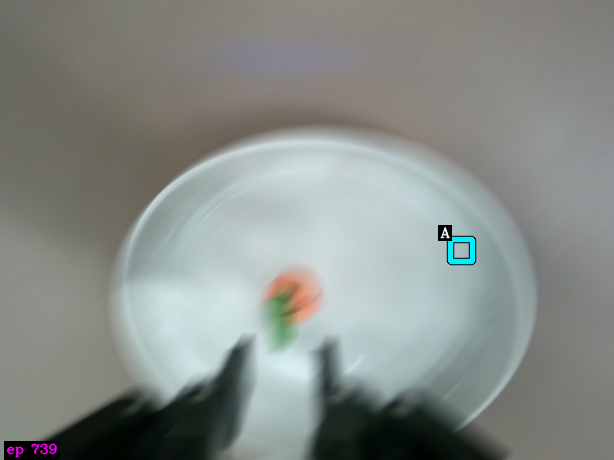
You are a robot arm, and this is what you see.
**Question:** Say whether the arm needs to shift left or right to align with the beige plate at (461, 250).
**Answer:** right

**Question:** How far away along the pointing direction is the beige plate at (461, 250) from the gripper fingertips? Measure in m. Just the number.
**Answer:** 0.014

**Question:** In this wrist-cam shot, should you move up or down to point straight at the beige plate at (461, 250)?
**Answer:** up

